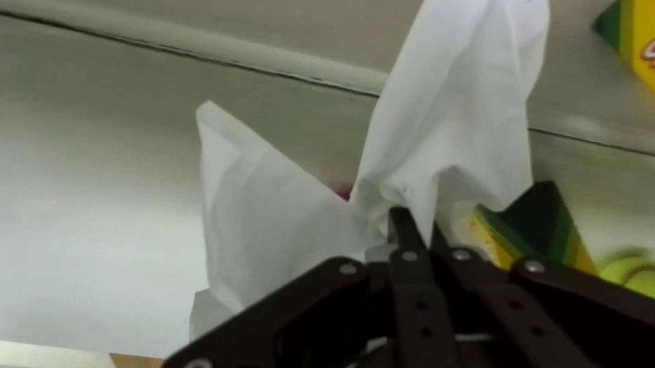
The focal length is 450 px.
The distance from the camera to the white crumpled napkin @ 463,79 is 14.5 cm.
The distance from the camera to pixel 501,325 is 9.1 cm.
The distance from the camera to pixel 466,24 is 13.9 cm.
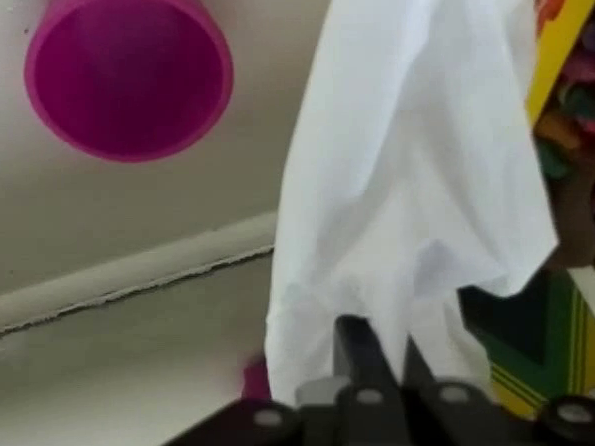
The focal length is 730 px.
The distance from the camera to the napkin @ 416,103 is 15.1 cm.
The distance from the camera to the pink cup @ 127,61 is 23.3 cm.
The distance from the camera to pixel 145,431 is 41.5 cm.
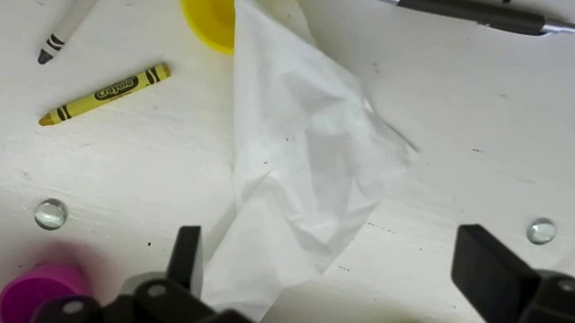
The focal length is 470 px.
The distance from the camera to the white crumpled napkin @ 302,157 is 32.0 cm.
The distance from the camera to pixel 254,246 is 33.3 cm.
The distance from the camera to pixel 197,221 is 32.3 cm.
